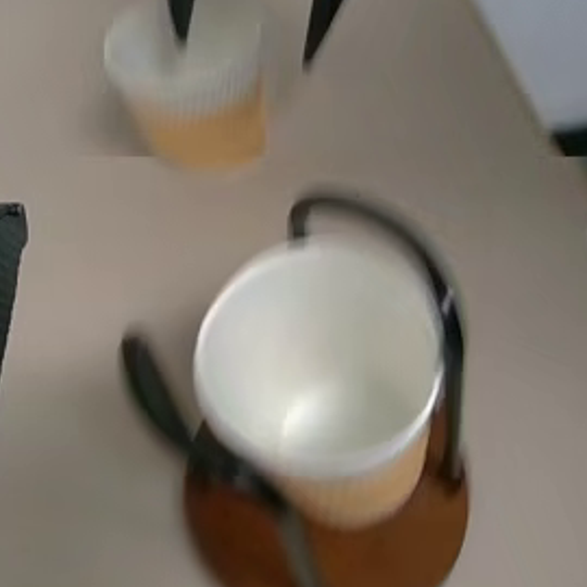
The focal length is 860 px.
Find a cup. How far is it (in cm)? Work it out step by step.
Pixel: (196, 96)
Edge pixels: (114, 84), (262, 81)
Size in the image = √((262 − 114)² + (84 − 81)²) = 148 px
True size ≈ 6.4 cm
Depth = focal length × true size ÷ size in the image = 860 × 6.4 ÷ 148 = 37.2 cm
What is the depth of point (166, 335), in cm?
37.1
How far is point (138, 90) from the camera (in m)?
0.362
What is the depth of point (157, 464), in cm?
33.3
